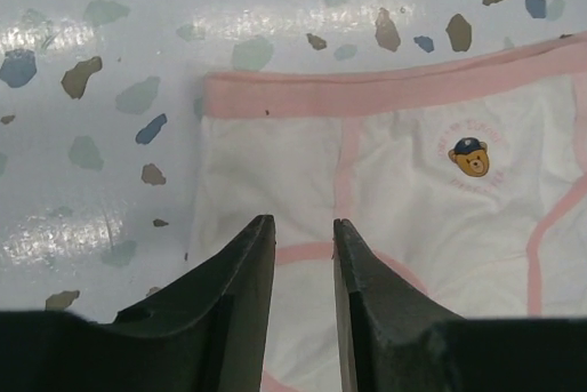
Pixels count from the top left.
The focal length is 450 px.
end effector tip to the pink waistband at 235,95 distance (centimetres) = 7.8
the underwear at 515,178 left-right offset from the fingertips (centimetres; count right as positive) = 11.5
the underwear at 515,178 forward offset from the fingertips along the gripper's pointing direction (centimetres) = 7.5
